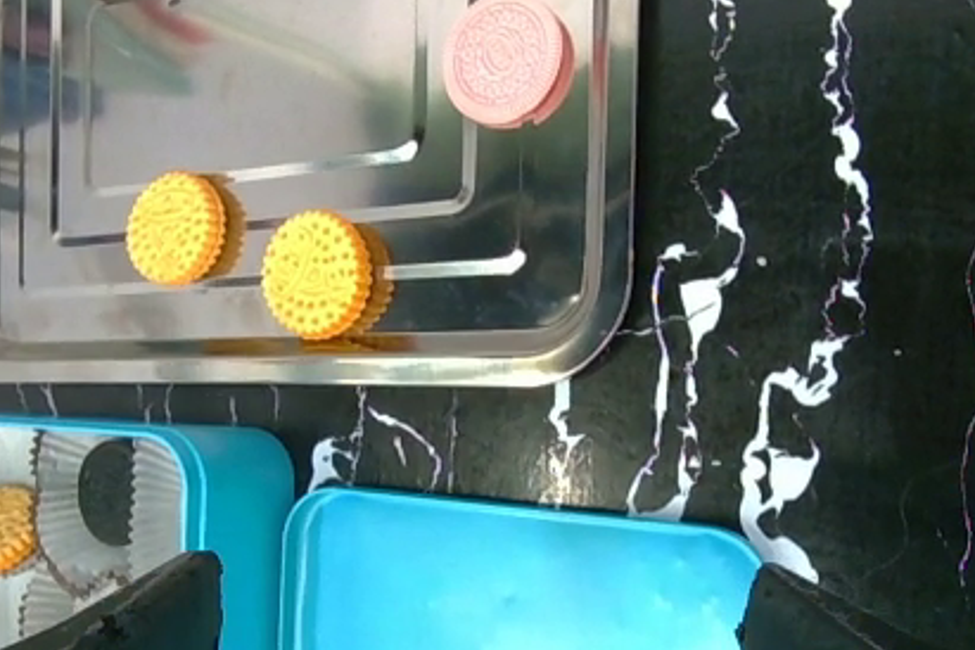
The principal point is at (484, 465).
Q: How far is the orange cookie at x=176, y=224 from the closed-fingertip point along each camera axis (x right, y down, z forward)? Report x, y, z in millimeters, measured from the fingertips.
A: (-126, -119, 235)
